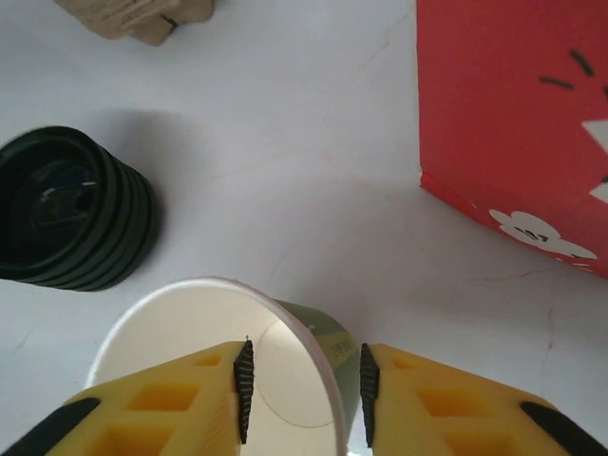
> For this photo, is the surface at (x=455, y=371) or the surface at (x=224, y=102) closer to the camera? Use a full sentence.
Of the surface at (x=455, y=371) and the surface at (x=224, y=102), the one in front from the camera's view is the surface at (x=455, y=371).
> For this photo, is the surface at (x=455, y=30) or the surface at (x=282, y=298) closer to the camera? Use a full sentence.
Of the surface at (x=455, y=30) and the surface at (x=282, y=298), the one in front from the camera's view is the surface at (x=455, y=30).
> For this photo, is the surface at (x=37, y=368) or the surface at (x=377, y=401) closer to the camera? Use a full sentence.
Of the surface at (x=37, y=368) and the surface at (x=377, y=401), the one in front from the camera's view is the surface at (x=377, y=401).
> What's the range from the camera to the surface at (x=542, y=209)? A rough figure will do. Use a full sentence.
The distance between the lens and the surface at (x=542, y=209) is 5 in.
